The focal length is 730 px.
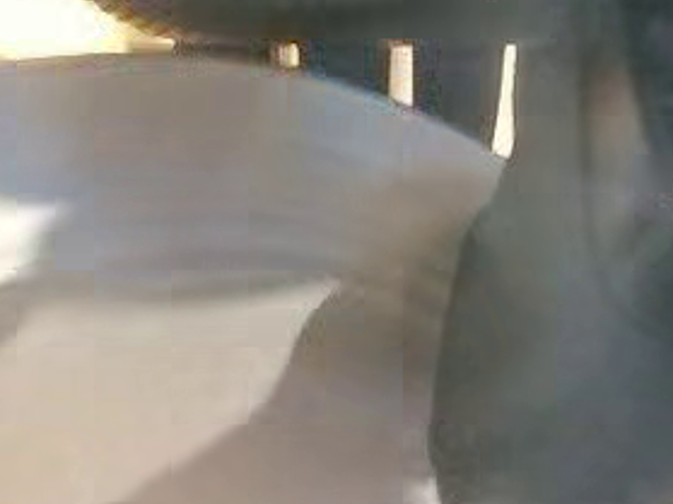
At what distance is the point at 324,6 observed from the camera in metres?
0.073

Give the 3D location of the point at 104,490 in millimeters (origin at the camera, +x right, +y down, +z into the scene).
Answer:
(-18, 19, 60)

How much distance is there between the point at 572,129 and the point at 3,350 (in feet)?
0.150

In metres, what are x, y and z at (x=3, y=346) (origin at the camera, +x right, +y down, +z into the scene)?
(-0.025, 0.007, 0.061)

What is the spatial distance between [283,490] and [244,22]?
0.150 ft

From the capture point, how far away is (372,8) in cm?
7.2

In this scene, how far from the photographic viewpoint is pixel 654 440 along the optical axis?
0.042 meters

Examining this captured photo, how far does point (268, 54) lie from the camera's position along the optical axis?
0.265ft

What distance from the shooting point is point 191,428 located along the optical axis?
63mm

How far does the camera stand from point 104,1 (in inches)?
2.98

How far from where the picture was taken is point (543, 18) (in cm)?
6.3

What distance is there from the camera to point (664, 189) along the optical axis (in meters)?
0.036

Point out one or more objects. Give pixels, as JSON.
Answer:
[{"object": "plate", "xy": [112, 500]}]

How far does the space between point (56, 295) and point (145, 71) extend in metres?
0.019
